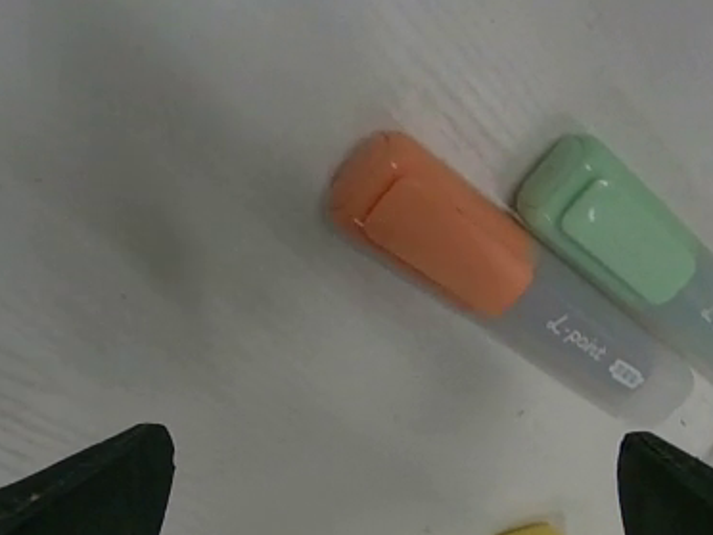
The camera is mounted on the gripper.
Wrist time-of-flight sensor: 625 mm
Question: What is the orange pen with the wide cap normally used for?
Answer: highlighting text

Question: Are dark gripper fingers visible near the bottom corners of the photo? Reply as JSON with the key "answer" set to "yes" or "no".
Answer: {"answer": "yes"}

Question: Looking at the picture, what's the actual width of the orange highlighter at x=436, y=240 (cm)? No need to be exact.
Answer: approximately 2 cm

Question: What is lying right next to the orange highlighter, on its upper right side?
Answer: a green highlighter

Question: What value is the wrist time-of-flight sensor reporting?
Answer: The wrist time-of-flight sensor is reporting 625 mm.

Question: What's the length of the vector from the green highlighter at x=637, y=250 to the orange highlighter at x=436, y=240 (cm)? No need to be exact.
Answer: approximately 5 cm

